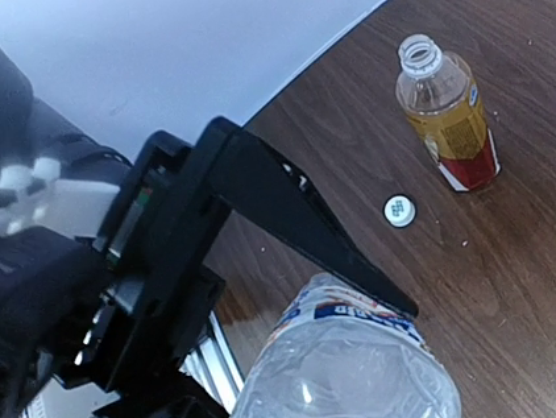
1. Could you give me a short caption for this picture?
Black gripper holding a clear plastic bottle
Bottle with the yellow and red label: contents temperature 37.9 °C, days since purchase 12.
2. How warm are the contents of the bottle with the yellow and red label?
The contents are at 37.9 °C.
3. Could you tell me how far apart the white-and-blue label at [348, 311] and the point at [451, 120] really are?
Estimated: 24.9 centimetres.
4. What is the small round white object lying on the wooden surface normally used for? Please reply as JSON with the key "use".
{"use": "closing a bottle"}
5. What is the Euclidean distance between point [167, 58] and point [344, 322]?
I'd say 55.8 centimetres.
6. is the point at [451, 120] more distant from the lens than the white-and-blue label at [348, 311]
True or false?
True.
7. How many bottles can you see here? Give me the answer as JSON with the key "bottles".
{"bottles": 2}
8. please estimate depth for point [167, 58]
Somewhere near 59.4 centimetres.
